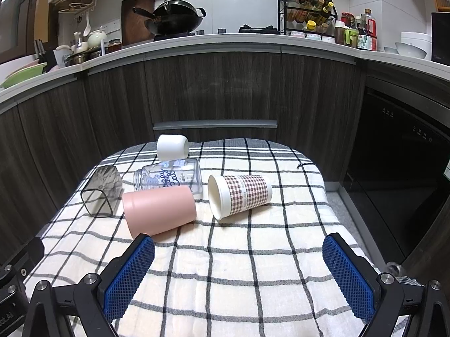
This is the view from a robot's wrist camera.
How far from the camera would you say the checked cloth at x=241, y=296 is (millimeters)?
218mm
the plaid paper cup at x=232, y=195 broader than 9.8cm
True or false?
false
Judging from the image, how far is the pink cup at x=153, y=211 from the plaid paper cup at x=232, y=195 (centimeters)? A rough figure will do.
12cm
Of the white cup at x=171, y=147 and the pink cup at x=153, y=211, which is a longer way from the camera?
the white cup
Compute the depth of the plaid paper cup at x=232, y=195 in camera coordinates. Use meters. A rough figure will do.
0.30m
